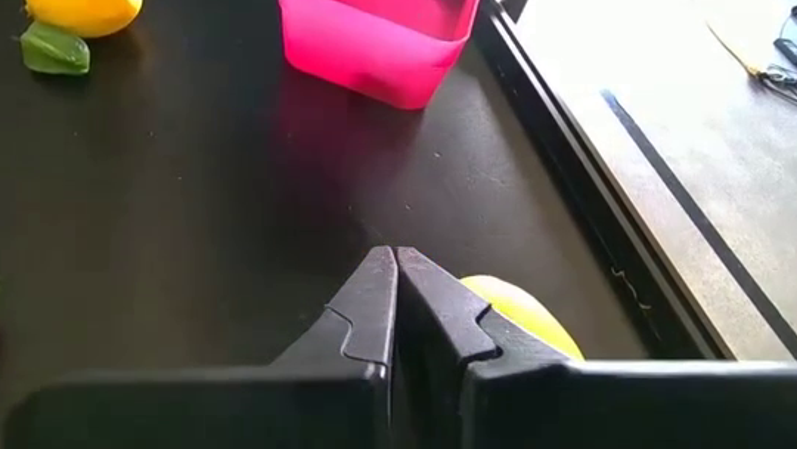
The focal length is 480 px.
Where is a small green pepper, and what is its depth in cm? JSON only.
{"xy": [56, 53], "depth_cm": 28.3}
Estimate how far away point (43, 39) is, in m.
0.283
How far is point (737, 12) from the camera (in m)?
2.607
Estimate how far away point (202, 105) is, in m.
0.308
